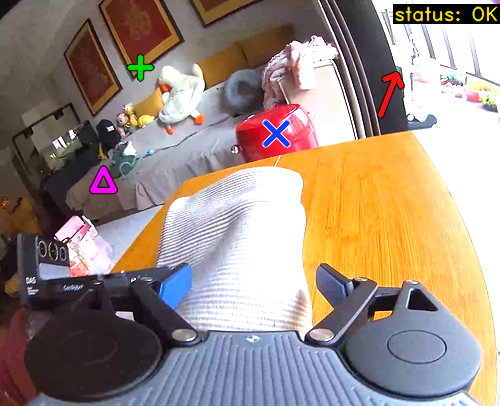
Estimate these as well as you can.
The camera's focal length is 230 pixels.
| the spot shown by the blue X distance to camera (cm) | 64 |
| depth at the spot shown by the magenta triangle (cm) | 203 |
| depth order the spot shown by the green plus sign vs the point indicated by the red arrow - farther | spot shown by the green plus sign |
